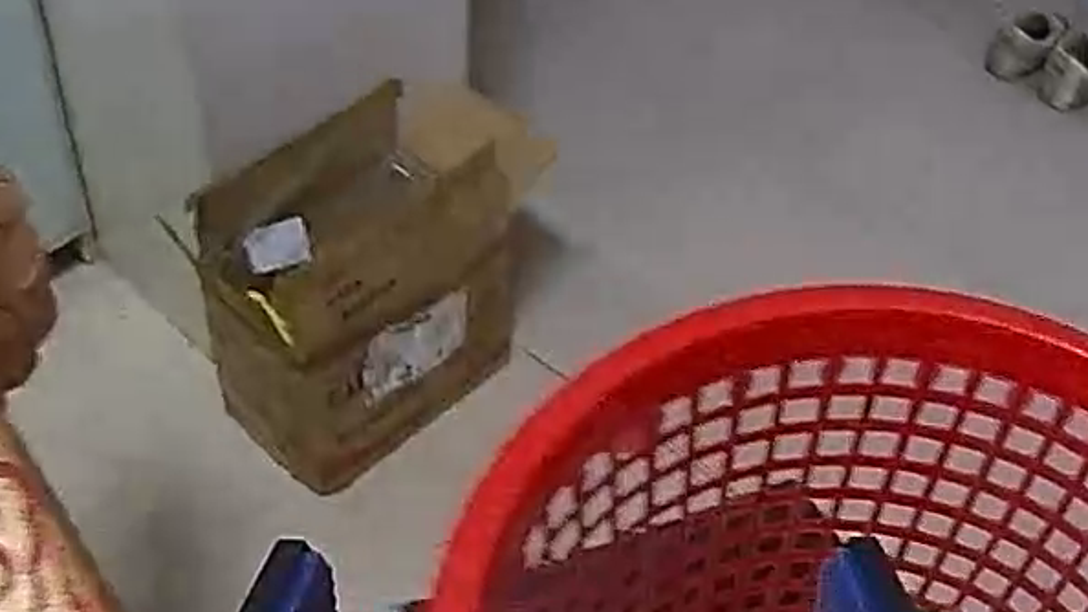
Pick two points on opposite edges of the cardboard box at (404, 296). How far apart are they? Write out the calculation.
Real size ~ 29.4 cm
Edges: (288, 143), (472, 385)
Size in the image = sqrt((472 - 288)**2 + (385 - 143)**2) = 304 px
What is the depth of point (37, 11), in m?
1.000
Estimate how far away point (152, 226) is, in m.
1.086
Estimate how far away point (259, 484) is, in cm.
103.4
